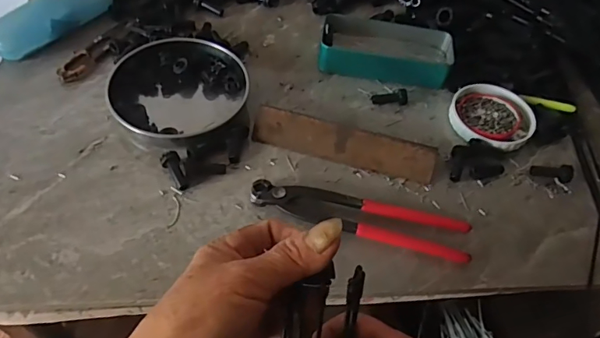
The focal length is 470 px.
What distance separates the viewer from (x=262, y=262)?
24.5 cm

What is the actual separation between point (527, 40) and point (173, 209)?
19.14 inches

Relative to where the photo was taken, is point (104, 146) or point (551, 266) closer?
point (551, 266)

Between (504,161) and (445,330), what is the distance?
80.6 centimetres

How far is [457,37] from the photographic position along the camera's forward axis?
0.585m

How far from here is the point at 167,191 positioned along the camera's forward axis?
438 millimetres

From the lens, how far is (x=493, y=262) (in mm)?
423

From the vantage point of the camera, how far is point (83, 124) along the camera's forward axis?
1.585ft

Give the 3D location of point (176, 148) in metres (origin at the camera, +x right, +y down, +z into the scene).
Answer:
(-0.121, -0.020, 0.463)

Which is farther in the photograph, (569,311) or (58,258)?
(569,311)

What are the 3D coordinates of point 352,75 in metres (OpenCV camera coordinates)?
(0.062, -0.111, 0.563)

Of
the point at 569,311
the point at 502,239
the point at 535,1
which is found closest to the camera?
the point at 502,239

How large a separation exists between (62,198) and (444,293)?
0.347 metres

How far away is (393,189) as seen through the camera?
1.515 feet

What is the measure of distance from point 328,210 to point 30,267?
0.252 metres

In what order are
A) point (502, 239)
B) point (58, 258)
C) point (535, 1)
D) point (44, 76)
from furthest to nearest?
point (535, 1) → point (44, 76) → point (502, 239) → point (58, 258)

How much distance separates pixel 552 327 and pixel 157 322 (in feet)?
3.240

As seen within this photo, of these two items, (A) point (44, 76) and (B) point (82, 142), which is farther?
(A) point (44, 76)

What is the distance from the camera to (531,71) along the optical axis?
1.879 ft

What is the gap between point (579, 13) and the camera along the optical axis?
0.612 m

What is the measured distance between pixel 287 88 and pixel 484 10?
308 millimetres

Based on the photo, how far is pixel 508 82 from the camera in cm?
56.5

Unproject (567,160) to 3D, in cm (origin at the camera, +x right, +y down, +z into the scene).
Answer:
(28.2, -0.9, 49.9)
